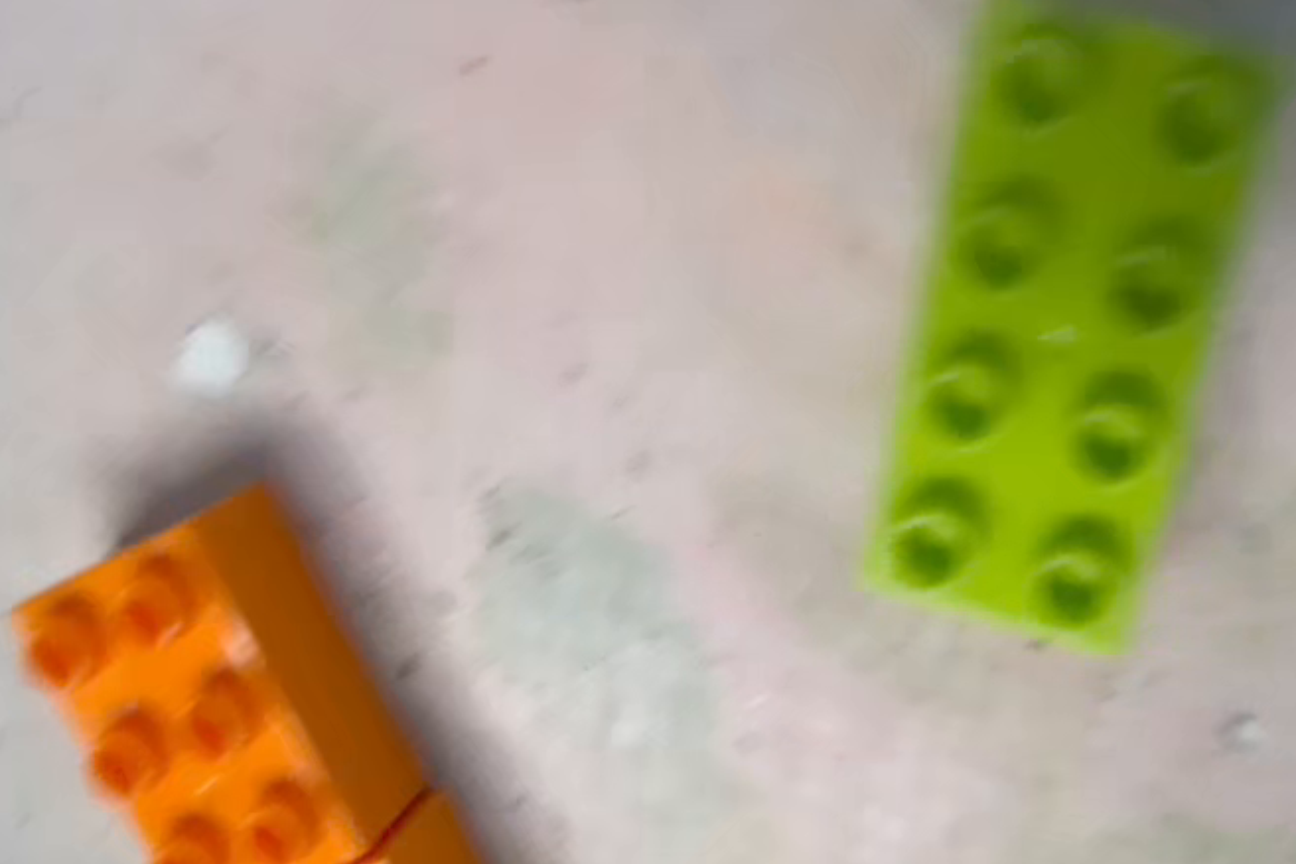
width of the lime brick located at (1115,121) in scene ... 3.0 cm
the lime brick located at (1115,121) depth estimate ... 13.6 cm
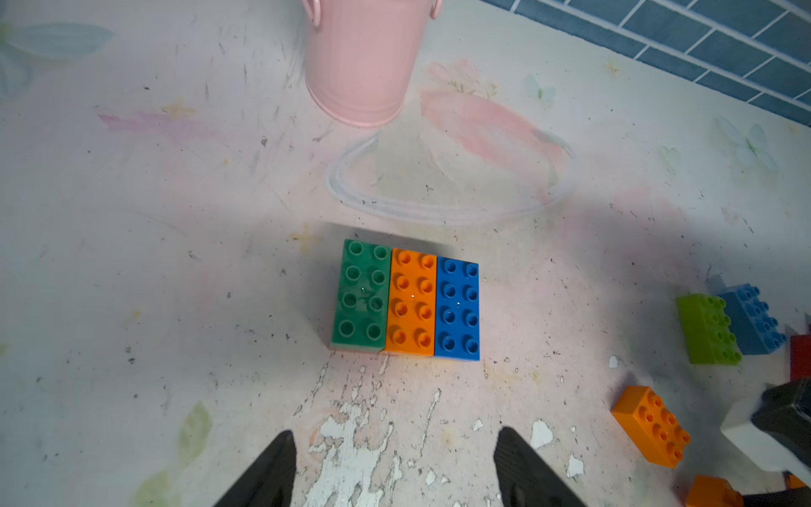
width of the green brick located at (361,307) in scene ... 3.1 cm
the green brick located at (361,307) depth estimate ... 17.7 cm
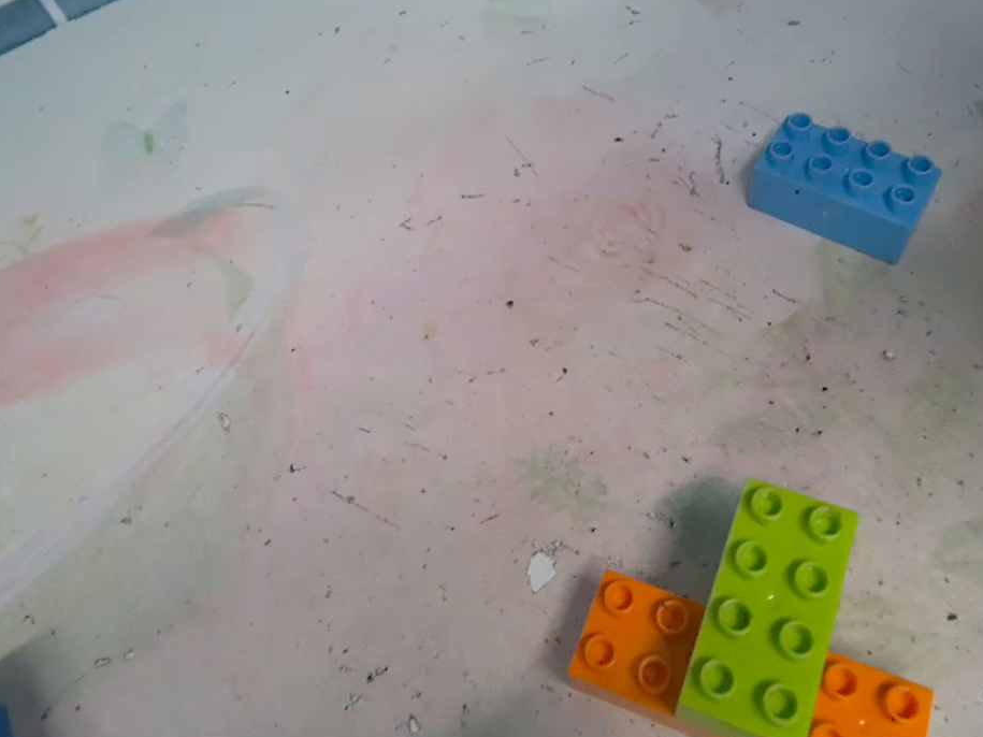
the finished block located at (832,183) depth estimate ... 27.0 cm
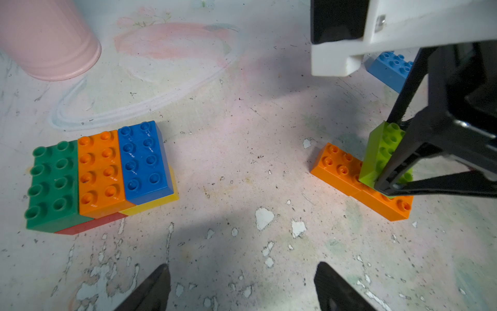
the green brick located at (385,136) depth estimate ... 15.2 cm
